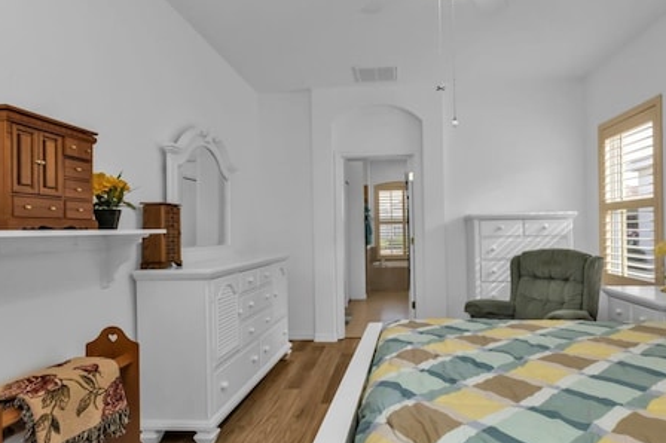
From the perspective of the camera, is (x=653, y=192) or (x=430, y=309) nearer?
(x=653, y=192)

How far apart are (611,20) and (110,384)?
3.97 m

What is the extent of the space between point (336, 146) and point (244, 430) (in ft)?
10.3

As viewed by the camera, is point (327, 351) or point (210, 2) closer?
point (210, 2)

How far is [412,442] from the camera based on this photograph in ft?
3.94

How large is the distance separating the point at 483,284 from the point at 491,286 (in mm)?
71

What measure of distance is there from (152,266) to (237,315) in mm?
627

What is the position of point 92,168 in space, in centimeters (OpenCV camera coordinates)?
(-109, -24, 217)

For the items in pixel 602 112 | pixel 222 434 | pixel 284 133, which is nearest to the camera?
pixel 222 434

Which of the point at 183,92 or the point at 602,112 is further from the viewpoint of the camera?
the point at 602,112

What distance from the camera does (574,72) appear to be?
454cm

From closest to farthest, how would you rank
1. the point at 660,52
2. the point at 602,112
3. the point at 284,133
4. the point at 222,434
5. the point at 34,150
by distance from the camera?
the point at 34,150 < the point at 222,434 < the point at 660,52 < the point at 602,112 < the point at 284,133

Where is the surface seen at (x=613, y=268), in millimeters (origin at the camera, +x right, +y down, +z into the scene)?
(2584, 433, 4168)

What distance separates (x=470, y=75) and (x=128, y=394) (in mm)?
4075

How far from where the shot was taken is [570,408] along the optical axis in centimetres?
134

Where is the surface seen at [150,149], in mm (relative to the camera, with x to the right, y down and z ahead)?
(-1128, -444, 2949)

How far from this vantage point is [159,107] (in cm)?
305

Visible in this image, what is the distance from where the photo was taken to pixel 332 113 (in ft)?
16.3

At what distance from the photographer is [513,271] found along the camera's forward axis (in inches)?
143

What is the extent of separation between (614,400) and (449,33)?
302cm

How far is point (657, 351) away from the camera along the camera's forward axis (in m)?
1.85

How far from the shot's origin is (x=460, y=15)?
131 inches

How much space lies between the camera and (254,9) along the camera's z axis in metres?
3.27
